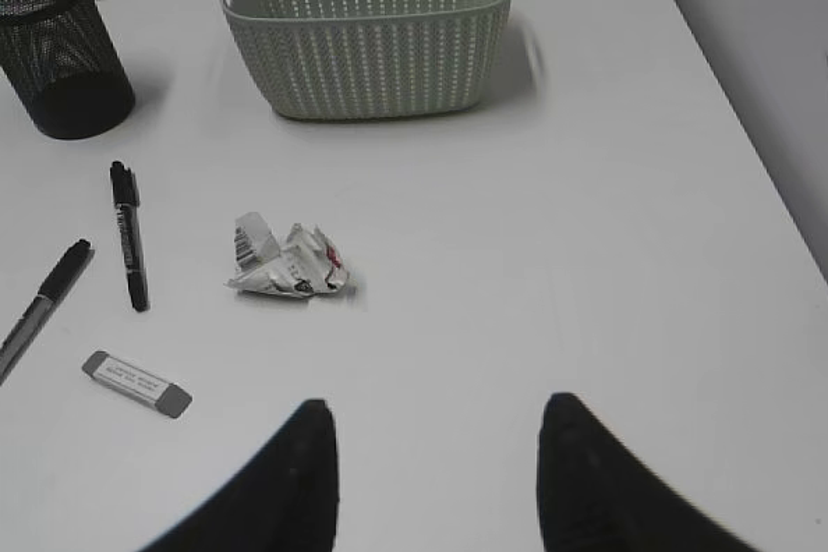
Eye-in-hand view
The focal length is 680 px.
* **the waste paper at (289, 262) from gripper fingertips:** 30.5 centimeters
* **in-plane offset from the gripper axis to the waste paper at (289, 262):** 8.6 centimeters left, then 7.0 centimeters down
